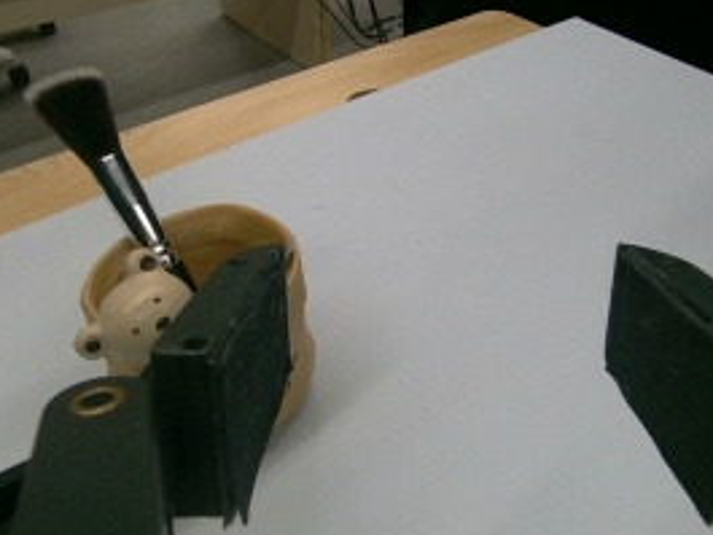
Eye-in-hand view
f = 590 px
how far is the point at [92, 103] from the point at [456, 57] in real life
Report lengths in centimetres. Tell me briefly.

That's roughly 42.4 centimetres.

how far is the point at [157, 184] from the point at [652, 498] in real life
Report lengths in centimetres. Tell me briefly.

That's roughly 32.0 centimetres.

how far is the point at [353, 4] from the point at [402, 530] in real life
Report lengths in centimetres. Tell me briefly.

That's roughly 179.8 centimetres.

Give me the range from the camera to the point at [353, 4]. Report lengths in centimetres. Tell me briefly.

Approximately 177.4 centimetres.

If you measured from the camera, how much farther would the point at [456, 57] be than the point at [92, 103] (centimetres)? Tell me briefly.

It's 35.1 centimetres deeper.

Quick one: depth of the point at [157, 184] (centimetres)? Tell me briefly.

The depth is 37.5 centimetres.

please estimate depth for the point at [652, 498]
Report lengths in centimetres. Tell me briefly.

Looks like 23.1 centimetres.

